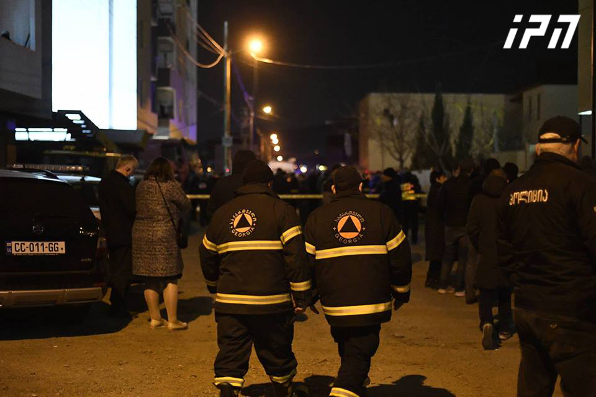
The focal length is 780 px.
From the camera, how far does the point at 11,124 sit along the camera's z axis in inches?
763

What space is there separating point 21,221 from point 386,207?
13.9 ft

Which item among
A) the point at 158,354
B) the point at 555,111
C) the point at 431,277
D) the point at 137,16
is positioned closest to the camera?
the point at 158,354

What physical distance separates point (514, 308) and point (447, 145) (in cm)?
5576

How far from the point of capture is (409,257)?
5.23 metres

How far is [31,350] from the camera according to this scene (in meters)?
7.74

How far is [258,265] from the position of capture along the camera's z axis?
536cm

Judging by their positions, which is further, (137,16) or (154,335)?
(137,16)

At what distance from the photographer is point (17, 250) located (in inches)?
307

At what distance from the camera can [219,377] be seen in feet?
17.5

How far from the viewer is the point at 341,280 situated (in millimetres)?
5219

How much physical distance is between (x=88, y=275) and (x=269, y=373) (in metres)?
3.38

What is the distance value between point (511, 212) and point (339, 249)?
1.23 m

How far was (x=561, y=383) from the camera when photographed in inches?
167

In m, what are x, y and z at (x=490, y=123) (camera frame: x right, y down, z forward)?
(13.65, -5.30, 55.44)

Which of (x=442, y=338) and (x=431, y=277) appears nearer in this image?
(x=442, y=338)

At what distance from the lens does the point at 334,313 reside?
17.1ft

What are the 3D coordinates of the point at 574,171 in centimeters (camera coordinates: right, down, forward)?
(151, -15, 426)

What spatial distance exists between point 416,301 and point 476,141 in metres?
48.0

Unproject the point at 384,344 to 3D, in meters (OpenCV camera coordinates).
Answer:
(0.91, 1.53, 8.21)

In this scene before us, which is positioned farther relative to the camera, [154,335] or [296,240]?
[154,335]

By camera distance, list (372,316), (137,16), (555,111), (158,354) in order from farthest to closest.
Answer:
(555,111), (137,16), (158,354), (372,316)

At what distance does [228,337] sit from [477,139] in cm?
5541
